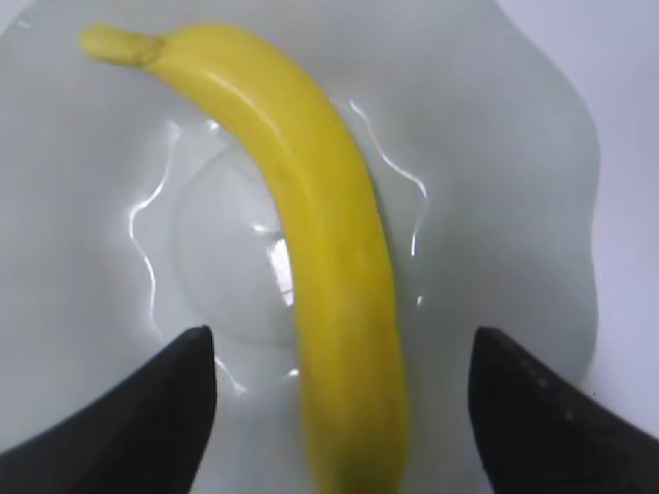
three-part end effector move to the banana near (330, 247) - left by 0 cm, up by 1 cm, forward by 5 cm
